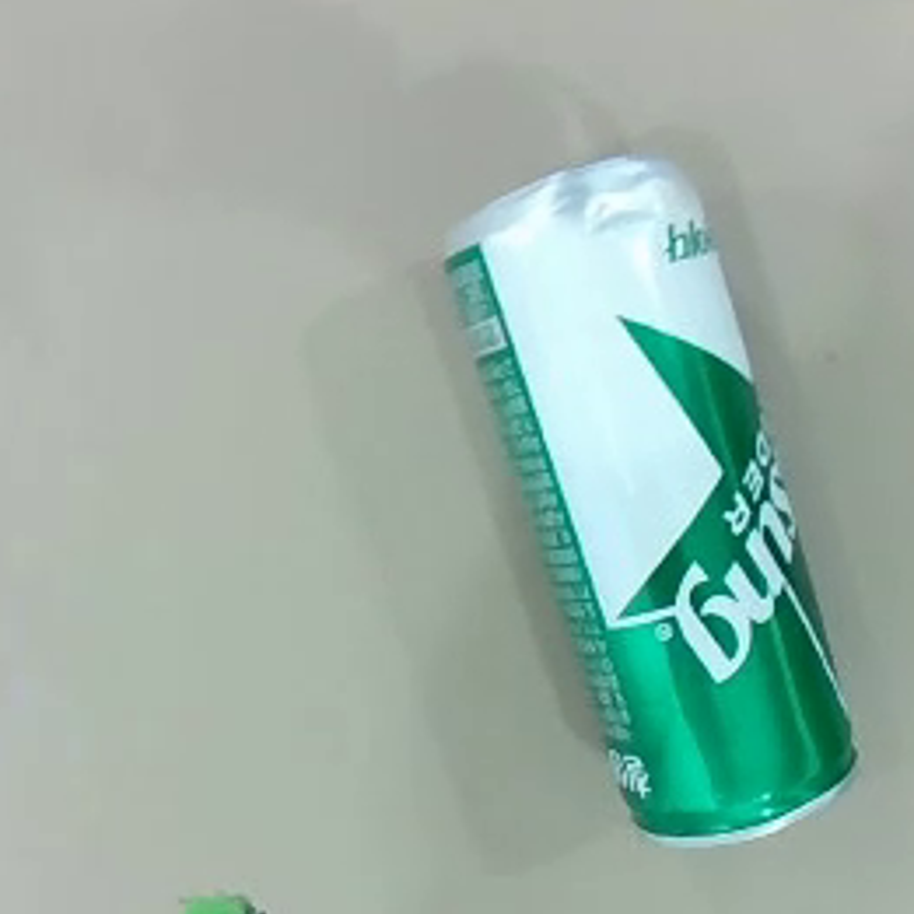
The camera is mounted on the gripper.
Okay, and how long is the green can? [millimeters]

136

Before the grasp: does the green can fit within a 80mm grip aperture?

Yes.

Depth estimate for the green can, please. [millimeters]

235

